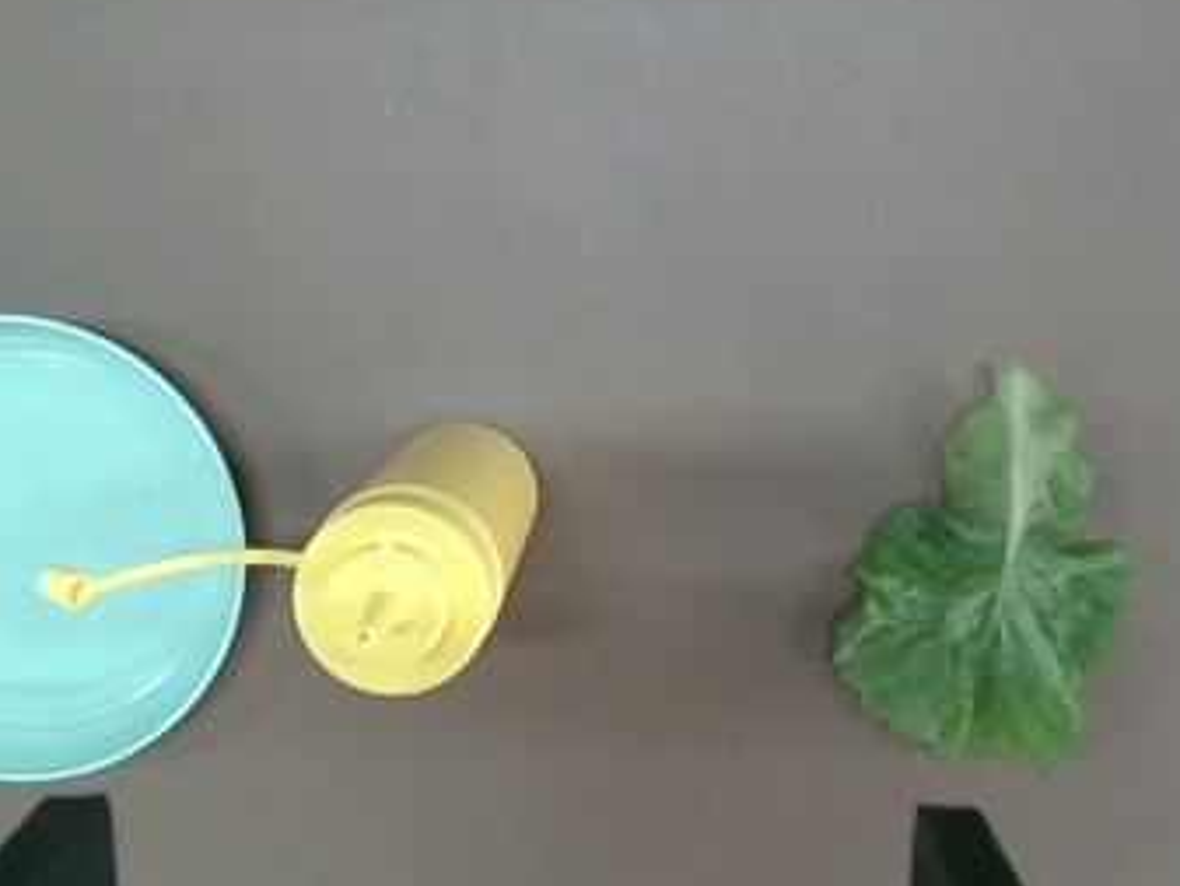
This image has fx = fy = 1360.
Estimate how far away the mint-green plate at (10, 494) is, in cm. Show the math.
Physical size ≈ 19.6 cm
Edges: (10, 316), (10, 779)
Size in the image = 779 - 316 = 463 px
Distance = focal length · physical size / size in the image = 1360 · 19.6 / 463 = 57.6 cm
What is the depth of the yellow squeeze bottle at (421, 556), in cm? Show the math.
Physical size ≈ 5.8 cm
Edges: (335, 513), (501, 596)
Size in the image = √((501 - 335)² + (596 - 513)²) = 186 px
Distance = focal length · physical size / size in the image = 1360 · 5.8 / 186 = 42.4 cm
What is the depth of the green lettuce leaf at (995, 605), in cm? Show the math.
Physical size ≈ 13.2 cm
Edges: (901, 729), (1091, 482)
Size in the image = √((1091 - 901)² + (729 - 482)²) = 312 px
Distance = focal length · physical size / size in the image = 1360 · 13.2 / 312 = 57.5 cm
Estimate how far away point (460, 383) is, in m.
0.576
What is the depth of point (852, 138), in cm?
56.4
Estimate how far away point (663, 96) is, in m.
0.564
